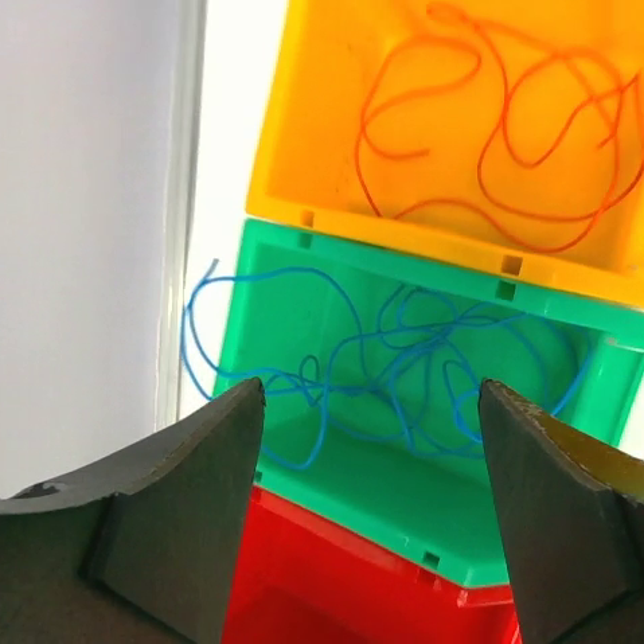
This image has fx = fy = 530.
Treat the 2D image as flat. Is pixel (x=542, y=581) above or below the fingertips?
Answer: Below
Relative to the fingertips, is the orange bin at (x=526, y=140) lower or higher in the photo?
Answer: Higher
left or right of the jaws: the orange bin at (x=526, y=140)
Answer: Right
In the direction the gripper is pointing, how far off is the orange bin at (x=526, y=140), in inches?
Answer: 5.9 in
